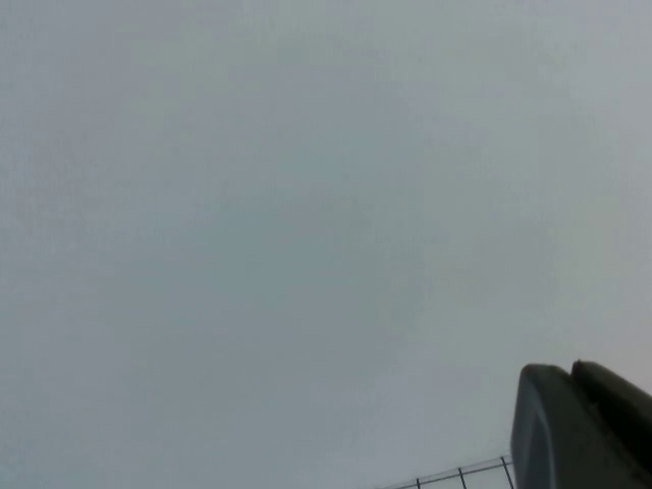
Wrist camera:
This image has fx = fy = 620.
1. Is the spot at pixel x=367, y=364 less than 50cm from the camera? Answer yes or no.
No.
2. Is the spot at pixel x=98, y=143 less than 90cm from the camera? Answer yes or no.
Yes.
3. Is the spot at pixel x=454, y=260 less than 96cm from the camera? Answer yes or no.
Yes.
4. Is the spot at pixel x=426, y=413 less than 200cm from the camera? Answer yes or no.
Yes.
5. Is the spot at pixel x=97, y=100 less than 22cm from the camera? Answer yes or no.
No.
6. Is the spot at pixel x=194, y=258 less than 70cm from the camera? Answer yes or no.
Yes.
